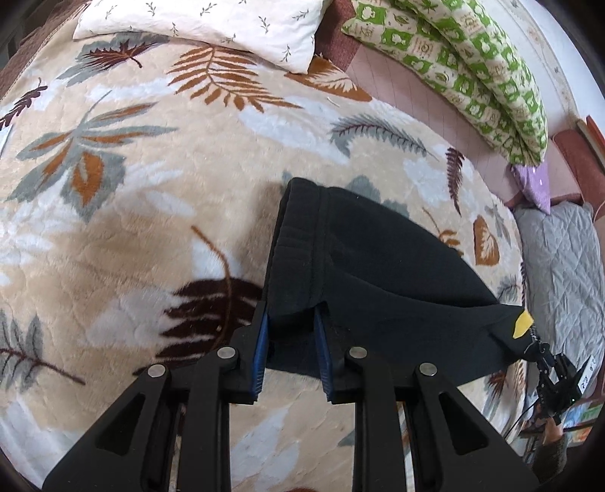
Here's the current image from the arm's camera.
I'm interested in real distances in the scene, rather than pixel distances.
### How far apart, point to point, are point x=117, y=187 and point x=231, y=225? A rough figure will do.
0.09 m

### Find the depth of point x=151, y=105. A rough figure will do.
0.16 m

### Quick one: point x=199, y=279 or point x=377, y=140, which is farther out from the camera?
Point x=377, y=140

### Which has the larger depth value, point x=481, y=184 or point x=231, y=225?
Point x=481, y=184

